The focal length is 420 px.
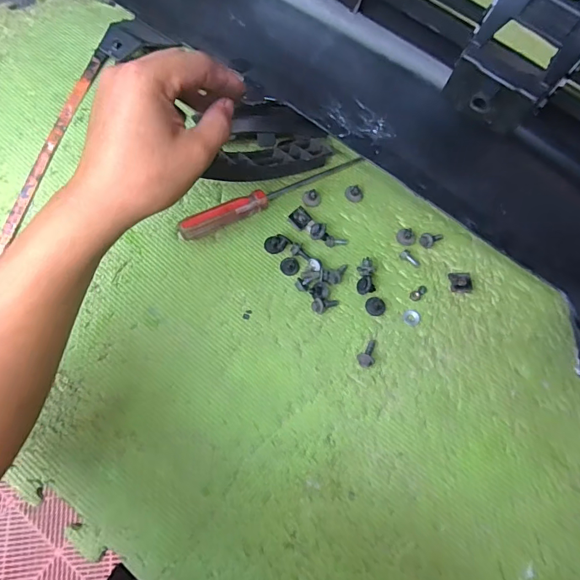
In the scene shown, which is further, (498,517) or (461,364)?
(461,364)

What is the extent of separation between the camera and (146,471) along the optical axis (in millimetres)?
373

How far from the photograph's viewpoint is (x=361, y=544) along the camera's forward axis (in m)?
0.357

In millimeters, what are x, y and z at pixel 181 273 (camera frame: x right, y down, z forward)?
(-109, -17, 423)

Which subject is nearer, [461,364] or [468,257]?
[461,364]

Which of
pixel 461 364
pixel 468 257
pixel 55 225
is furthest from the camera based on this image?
pixel 468 257

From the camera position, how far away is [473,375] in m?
0.401

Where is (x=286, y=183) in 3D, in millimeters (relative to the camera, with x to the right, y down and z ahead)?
(-4, -118, 466)

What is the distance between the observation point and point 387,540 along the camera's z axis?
356mm

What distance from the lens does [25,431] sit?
0.307 meters

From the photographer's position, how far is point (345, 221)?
18.06 inches

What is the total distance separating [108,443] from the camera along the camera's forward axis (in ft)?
1.238

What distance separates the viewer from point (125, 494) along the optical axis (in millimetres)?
369

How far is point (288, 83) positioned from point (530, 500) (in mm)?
464

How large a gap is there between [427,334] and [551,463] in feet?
0.479

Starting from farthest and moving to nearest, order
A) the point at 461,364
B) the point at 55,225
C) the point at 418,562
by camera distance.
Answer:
the point at 461,364, the point at 418,562, the point at 55,225

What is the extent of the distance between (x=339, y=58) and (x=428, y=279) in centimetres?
26.8

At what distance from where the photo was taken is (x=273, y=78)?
469 mm

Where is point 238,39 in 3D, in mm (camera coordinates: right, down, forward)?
(-61, -294, 491)

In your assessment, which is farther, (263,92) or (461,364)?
(263,92)

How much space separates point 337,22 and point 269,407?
42.7 cm

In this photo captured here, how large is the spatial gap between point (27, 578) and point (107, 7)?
1372mm

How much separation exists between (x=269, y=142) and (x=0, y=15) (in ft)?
1.168
